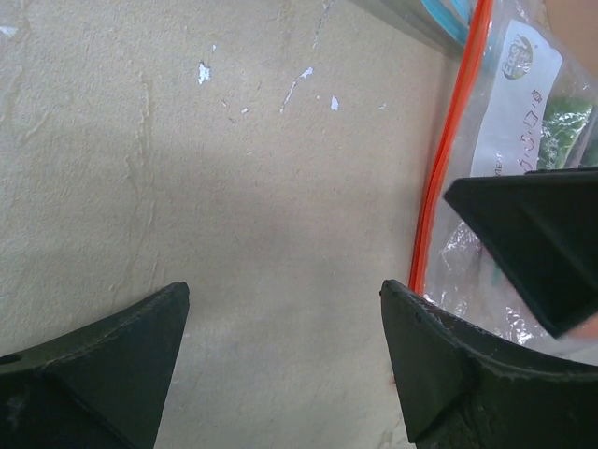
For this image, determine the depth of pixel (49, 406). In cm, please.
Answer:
The depth is 6.6 centimetres.
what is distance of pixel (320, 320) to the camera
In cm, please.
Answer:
Approximately 20.0 centimetres.
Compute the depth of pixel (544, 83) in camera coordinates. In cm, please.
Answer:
Maybe 25.1 centimetres.
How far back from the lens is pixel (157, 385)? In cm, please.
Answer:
About 11.6 centimetres.
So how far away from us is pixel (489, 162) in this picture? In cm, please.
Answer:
25.8 centimetres.
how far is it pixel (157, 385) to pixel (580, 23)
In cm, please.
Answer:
Best guess: 41.8 centimetres.
